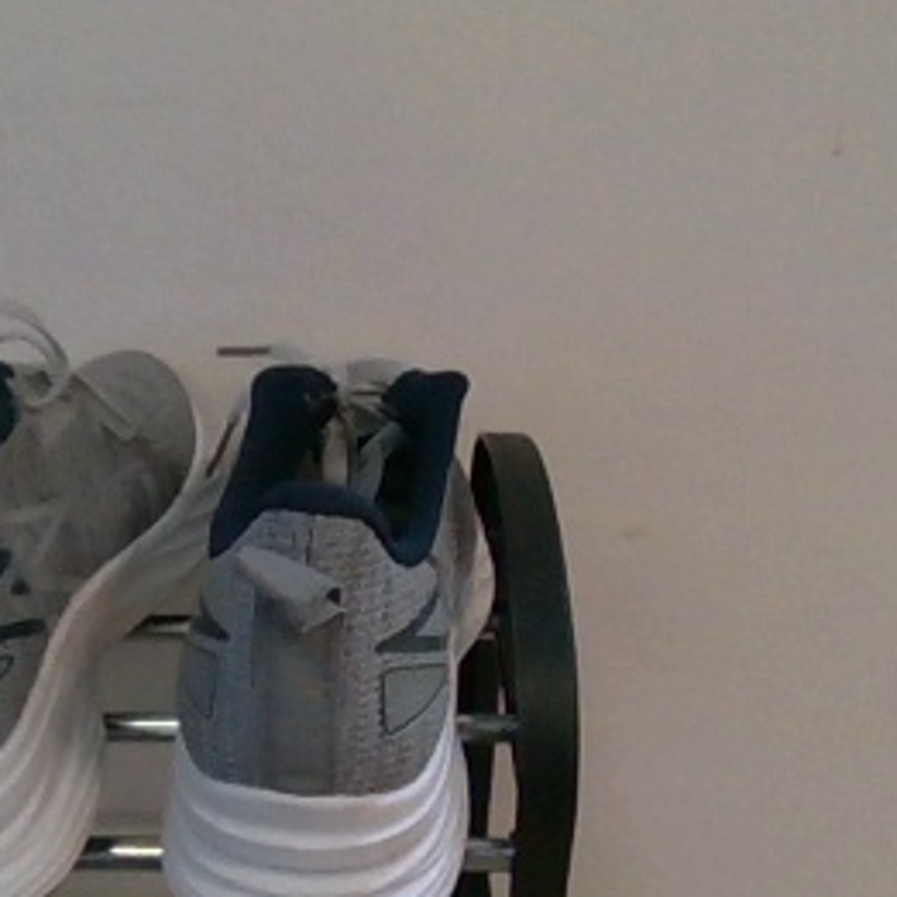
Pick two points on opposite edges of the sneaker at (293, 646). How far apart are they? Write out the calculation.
Real size ≈ 6.9 cm
Opposite edges: (188, 636), (455, 663)
Apparent size = √((455 − 188)² + (663 − 636)²) = 268 px
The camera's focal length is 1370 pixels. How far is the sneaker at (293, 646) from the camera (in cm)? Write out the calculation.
Distance from the camera = focal length × real size / apparent size = 1370 × 6.9 / 268 = 35.3 cm
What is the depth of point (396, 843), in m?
0.36
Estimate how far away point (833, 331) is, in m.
0.51
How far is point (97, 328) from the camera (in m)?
0.49
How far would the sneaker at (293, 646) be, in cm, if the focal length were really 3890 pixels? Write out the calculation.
Distance from the camera = focal length × real size / apparent size = 3890 × 6.9 / 268 = 100.2 cm
